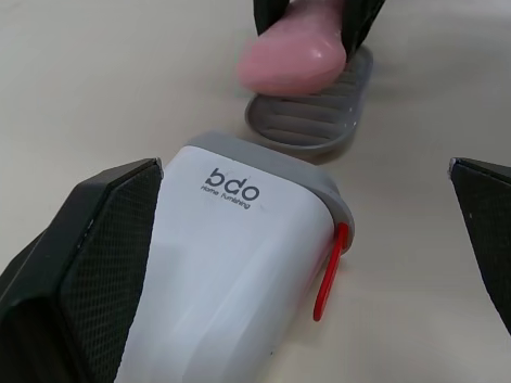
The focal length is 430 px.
Which one is deeper in the image, the soap at <296, 53> or the grey ribbed tray at <311, 107>? Format: JSON
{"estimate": "grey ribbed tray"}

how wide would u say the soap at <296, 53> is
Use cm. A rough figure will do. Format: JSON
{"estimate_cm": 4}

